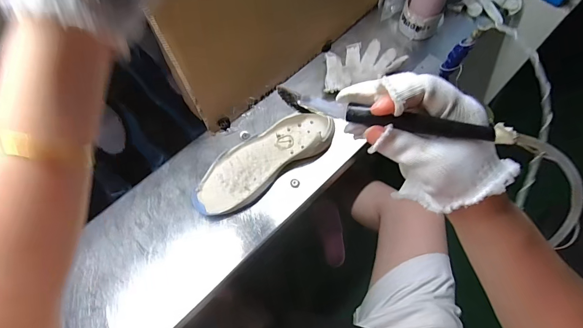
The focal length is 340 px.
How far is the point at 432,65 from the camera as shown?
27.62 inches

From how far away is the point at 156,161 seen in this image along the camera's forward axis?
0.691 m

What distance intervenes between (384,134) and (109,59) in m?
0.202

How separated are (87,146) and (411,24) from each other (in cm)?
69.3

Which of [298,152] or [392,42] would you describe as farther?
[392,42]

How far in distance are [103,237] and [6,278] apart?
39.2 centimetres

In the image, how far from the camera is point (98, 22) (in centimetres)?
20.7

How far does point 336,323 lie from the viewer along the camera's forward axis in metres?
1.112

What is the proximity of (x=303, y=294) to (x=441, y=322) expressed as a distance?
0.498 m

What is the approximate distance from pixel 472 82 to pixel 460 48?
0.560 m

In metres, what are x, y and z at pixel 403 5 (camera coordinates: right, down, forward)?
(0.245, -0.345, 0.731)

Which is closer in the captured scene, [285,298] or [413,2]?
[413,2]

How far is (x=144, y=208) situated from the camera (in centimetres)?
59.0

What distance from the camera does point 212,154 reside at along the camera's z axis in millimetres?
639

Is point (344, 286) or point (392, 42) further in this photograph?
point (344, 286)

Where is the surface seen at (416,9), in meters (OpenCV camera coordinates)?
(0.259, -0.322, 0.697)

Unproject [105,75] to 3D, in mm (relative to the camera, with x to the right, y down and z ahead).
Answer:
(-133, -63, 240)

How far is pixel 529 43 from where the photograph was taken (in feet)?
2.746

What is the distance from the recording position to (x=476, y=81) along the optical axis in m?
1.032

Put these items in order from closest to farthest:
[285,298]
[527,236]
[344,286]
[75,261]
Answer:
[527,236] < [75,261] < [285,298] < [344,286]

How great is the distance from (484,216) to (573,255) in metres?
1.732

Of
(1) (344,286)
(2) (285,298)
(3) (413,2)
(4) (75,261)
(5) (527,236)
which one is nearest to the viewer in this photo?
(5) (527,236)

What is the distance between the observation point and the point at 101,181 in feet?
2.148
